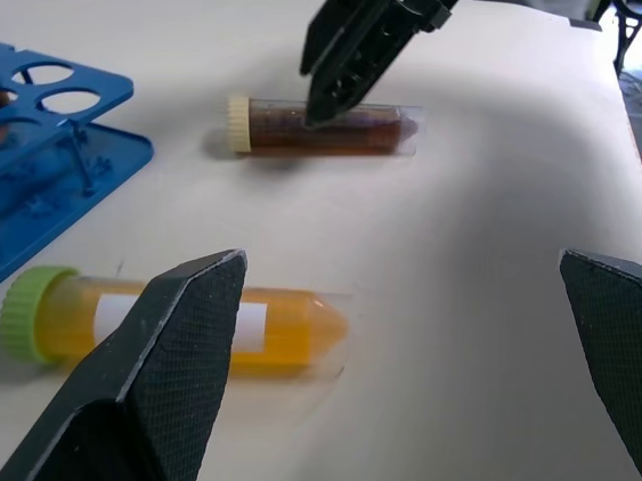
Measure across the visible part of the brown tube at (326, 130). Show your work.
Physical span ~ 11.1 cm
Edge pixels: (229, 125), (411, 136)
Span in the image = sqrt((411 - 229)**2 + (136 - 125)**2) = 182 px
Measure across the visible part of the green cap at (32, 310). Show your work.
Physical span ~ 3.3 cm
Edge pixels: (19, 359), (45, 266)
Span in the image = sqrt((45 - 19)**2 + (359 - 266)**2) = 97 px
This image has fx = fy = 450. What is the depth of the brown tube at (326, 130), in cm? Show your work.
Distance from the camera = focal length * physical span / span in the image = 450 * 11.1 / 182 = 27.4 cm
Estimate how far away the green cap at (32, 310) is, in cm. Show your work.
Distance from the camera = focal length * physical span / span in the image = 450 * 3.3 / 97 = 15.3 cm
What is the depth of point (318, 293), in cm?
19.5
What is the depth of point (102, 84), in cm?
23.3
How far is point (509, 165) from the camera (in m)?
0.286
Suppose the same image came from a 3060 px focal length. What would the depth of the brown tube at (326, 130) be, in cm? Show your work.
Distance from the camera = focal length * physical span / span in the image = 3060 * 11.1 / 182 = 186.6 cm
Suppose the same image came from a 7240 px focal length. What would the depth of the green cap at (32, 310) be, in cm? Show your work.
Distance from the camera = focal length * physical span / span in the image = 7240 * 3.3 / 97 = 246.3 cm
